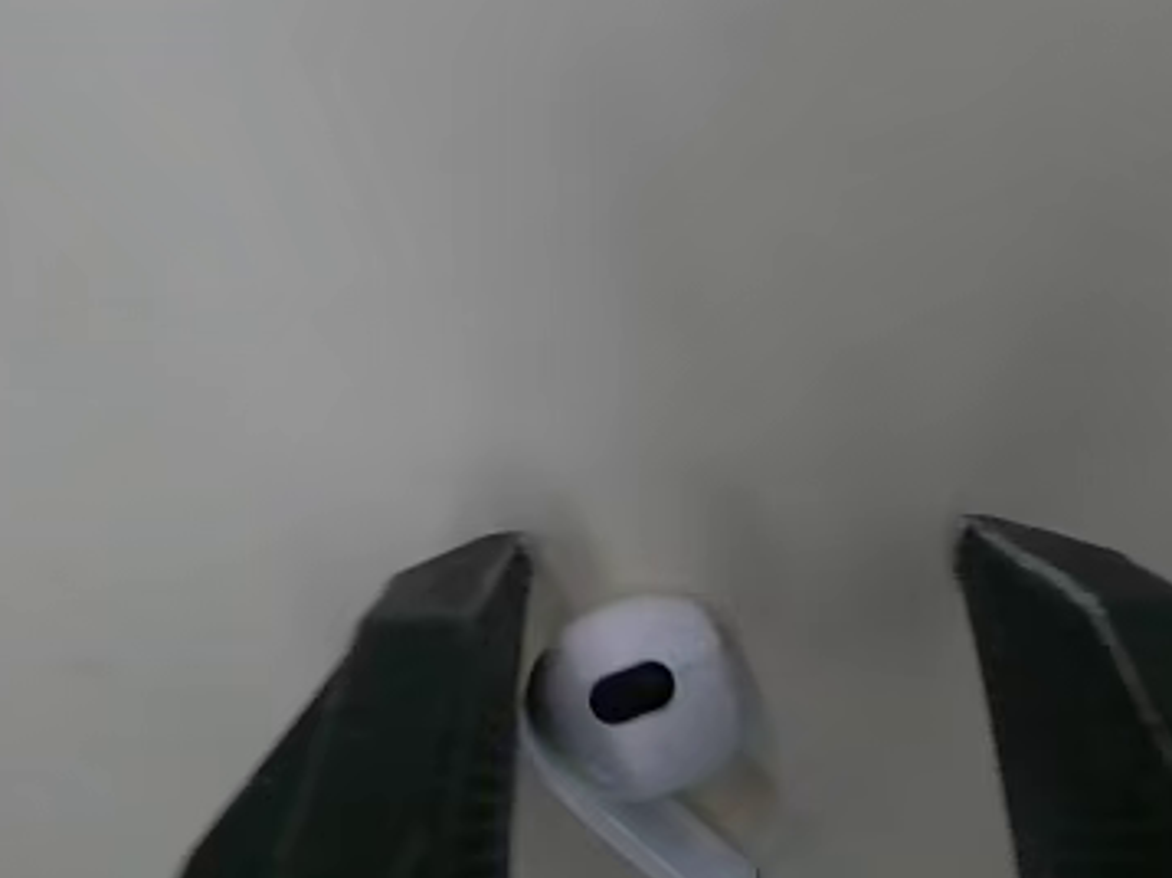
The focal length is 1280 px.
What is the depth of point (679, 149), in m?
0.097
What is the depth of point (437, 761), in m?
0.068
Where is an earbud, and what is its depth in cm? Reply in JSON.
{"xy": [633, 696], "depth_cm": 10.3}
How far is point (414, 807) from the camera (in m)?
0.066
